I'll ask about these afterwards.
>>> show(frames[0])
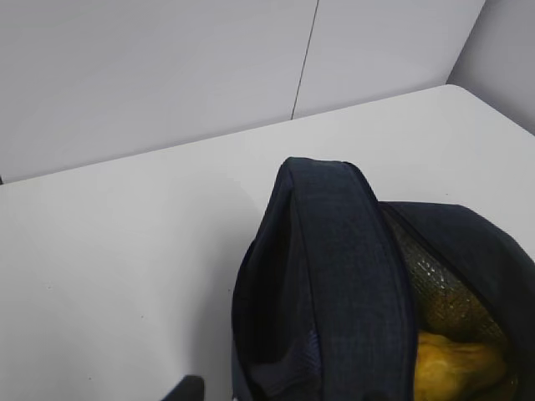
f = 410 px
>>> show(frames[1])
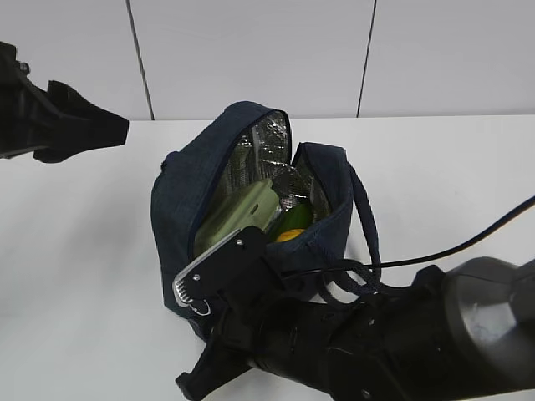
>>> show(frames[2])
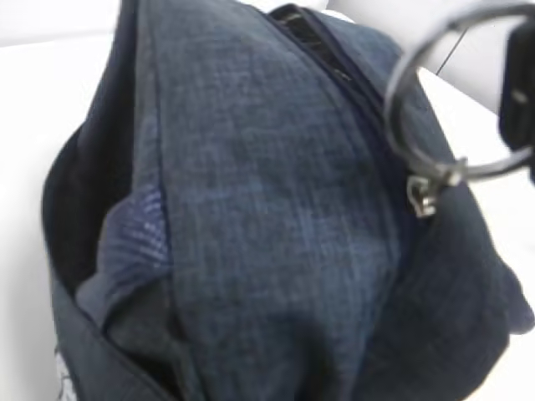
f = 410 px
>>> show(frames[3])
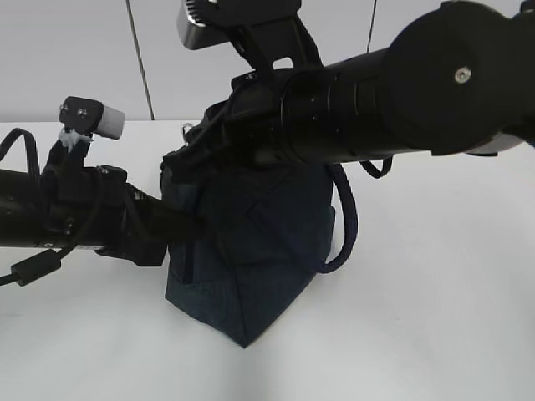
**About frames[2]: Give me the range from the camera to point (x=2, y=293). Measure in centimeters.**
~22.0 cm

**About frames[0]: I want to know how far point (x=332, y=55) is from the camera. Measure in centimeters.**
~57.6 cm

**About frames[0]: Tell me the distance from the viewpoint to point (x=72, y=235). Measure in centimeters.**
~40.6 cm

